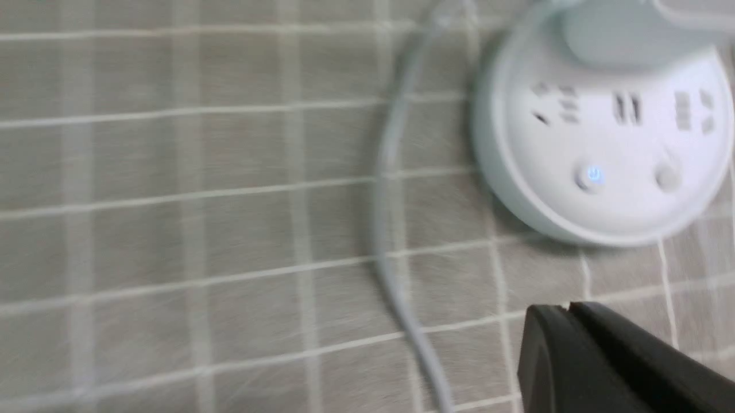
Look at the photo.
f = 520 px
### In this picture, how far from the camera is the surface at (x=456, y=189)?
roughly 27.7 centimetres

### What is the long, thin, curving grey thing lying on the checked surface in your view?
It looks like a grey cable or cord.

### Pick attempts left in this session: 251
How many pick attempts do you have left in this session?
I have 251 pick attempts left in this session.

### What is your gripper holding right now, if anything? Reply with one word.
Nothing

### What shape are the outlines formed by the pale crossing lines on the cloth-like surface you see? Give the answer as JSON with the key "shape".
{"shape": "rectangle"}

